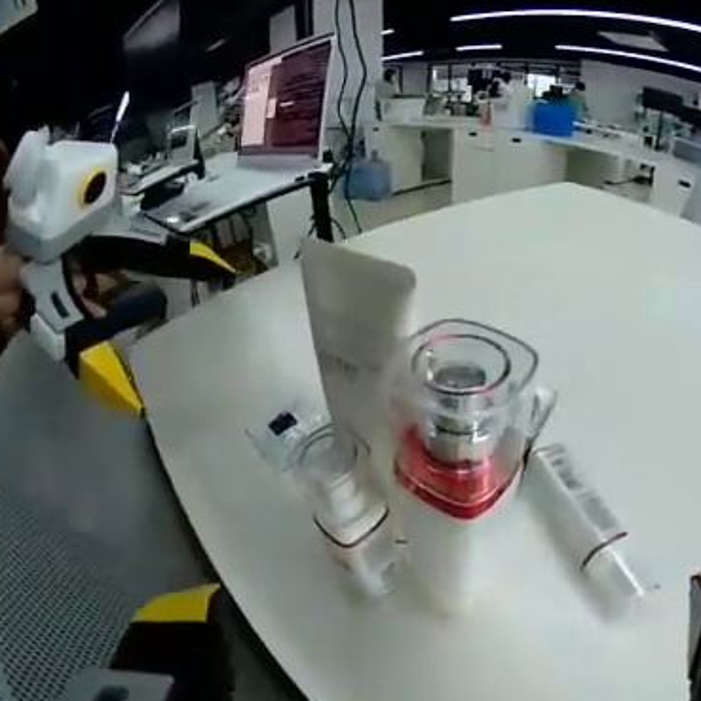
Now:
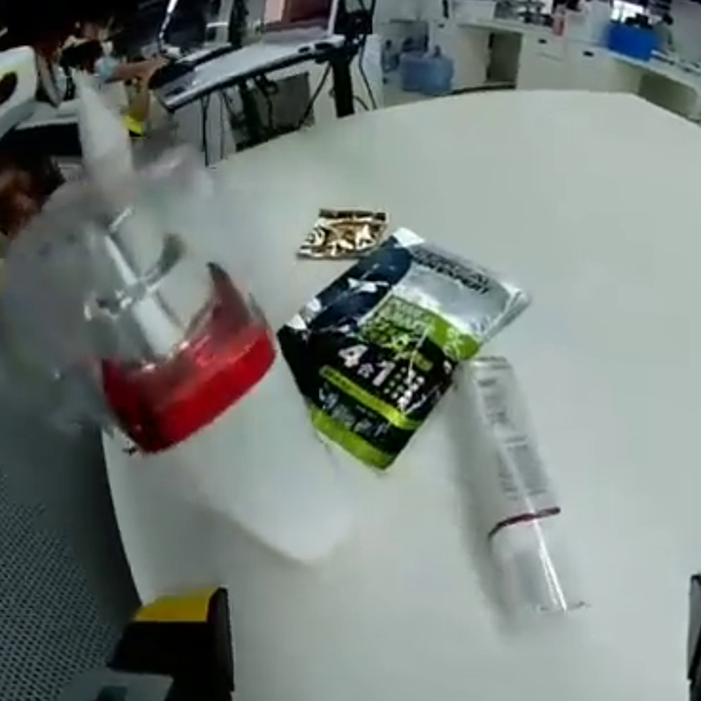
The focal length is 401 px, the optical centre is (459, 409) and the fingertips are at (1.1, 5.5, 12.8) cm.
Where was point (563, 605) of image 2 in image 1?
[641, 592]
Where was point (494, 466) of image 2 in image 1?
[577, 516]
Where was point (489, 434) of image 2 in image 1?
[567, 496]
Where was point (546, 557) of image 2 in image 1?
[625, 565]
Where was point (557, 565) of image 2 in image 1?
[633, 571]
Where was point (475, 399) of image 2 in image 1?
[551, 475]
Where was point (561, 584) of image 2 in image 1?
[638, 581]
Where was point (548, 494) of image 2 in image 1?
[616, 527]
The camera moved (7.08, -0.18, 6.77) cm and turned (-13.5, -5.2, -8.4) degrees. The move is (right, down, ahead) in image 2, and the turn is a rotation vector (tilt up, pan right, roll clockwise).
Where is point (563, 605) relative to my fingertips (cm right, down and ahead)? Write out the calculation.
Same point in image 1: (641, 592)
Lens distortion: too large to triangulate
Depth ≈ 13.5 cm
Right of the camera ≈ 3.9 cm
Down from the camera ≈ 7.4 cm
Offset = (right, down, depth) - fingertips = (3.9, 7.4, 13.5) - (1.1, 5.5, 12.8) = (2.8, 1.9, 0.7) cm
Between the fingers? no
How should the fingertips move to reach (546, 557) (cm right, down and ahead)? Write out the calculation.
Same point in image 1: (625, 565)
Lens distortion: too large to triangulate
Depth ≈ 14.4 cm
Right of the camera ≈ 3.3 cm
Down from the camera ≈ 5.7 cm
Offset = (right, down, depth) - fingertips = (3.3, 5.7, 14.4) - (1.1, 5.5, 12.8) = (2.2, 0.2, 1.6) cm
Between the fingers? no
